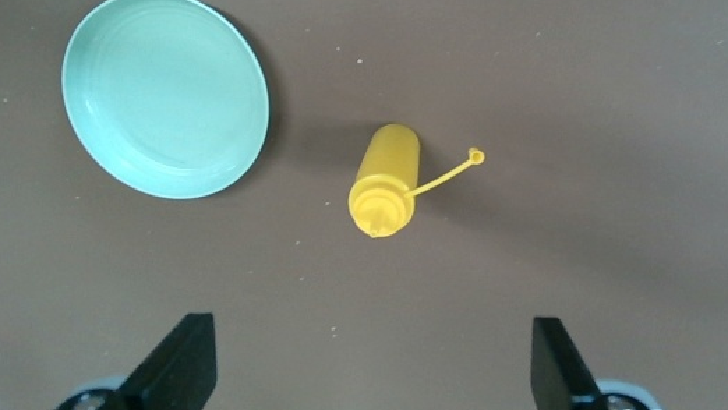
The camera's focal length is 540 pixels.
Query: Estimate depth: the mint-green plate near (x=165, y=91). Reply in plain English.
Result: About 52.1 cm from the camera.
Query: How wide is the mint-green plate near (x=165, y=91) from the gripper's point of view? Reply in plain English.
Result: Around 19.9 cm across.
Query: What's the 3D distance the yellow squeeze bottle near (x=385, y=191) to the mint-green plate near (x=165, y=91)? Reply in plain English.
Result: Roughly 27.6 cm.
